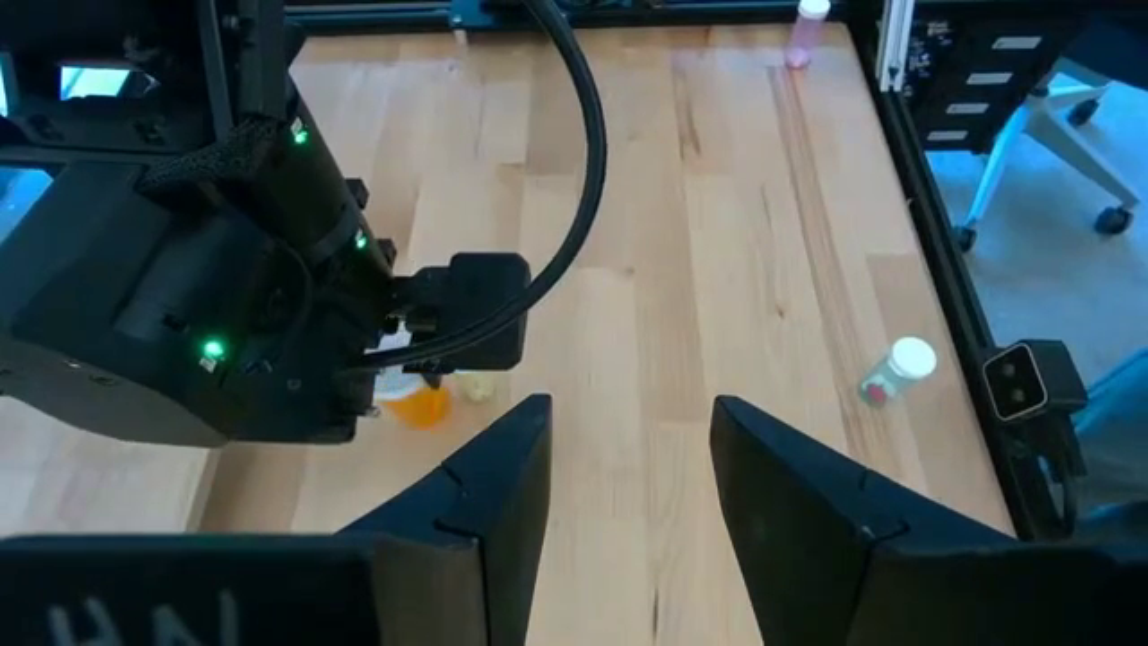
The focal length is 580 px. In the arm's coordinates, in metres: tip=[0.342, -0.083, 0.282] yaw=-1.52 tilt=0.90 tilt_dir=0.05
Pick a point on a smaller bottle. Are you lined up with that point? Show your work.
Smaller bottle: pixel (906, 365)
Going straight down, the gripper lands at: (599, 607)
Gap right in the picture ≈ 0.191 m
Gap up in the picture ≈ 0.126 m
Picture right, in the arm's axes = (cos(yaw), sin(yaw)) = (cos(-1.52), sin(-1.52)) = (0.051, -0.999)
Picture up, in the arm's axes = (-sin(yaw), cos(yaw)) = (0.999, 0.051)
Move = gap right × picture right + gap up × picture up = 0.191 × (0.051, -0.999) + 0.126 × (0.999, 0.051) = (0.136, -0.184) m
Goal = tip + move = (0.342, -0.083) + (0.136, -0.184) = (0.478, -0.267) m
Distance to move = √(0.136² + (-0.184)²) = 0.229 m
Lined up (within 0.02 m)? 0.229 ≥ 0.02, so no
